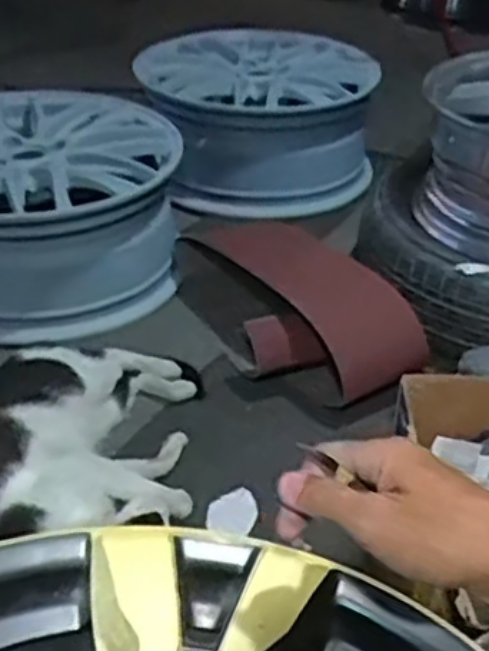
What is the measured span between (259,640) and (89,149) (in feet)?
3.64

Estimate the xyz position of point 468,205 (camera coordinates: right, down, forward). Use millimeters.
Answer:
(339, -180, 1336)

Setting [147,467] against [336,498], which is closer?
[336,498]

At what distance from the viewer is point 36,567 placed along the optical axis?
0.52 metres

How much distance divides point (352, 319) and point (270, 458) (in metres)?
0.29

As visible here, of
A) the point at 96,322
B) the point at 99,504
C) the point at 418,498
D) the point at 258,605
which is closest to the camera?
the point at 418,498

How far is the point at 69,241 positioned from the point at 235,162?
48.3cm

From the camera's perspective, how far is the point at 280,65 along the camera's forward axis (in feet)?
6.11

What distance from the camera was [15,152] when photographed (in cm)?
146.7

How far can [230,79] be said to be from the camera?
70.94 inches

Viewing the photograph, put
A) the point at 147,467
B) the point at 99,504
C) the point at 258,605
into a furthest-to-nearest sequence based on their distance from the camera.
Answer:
1. the point at 147,467
2. the point at 99,504
3. the point at 258,605

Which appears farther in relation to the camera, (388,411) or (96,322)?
(96,322)

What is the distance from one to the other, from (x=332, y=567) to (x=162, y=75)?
1425 mm

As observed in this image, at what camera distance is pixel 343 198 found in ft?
6.02

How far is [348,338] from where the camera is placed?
1.35 meters

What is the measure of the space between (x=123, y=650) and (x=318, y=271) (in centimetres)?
91.4

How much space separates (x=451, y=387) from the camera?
1.02 meters

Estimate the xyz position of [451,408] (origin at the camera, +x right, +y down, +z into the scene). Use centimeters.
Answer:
(24.9, 9.9, 103.9)

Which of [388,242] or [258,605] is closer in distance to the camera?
[258,605]

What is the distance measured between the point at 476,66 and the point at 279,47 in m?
0.64

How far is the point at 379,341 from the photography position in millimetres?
1337

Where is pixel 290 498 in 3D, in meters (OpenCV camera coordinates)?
(0.025, 0.093, 0.464)

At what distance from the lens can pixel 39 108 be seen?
5.341ft
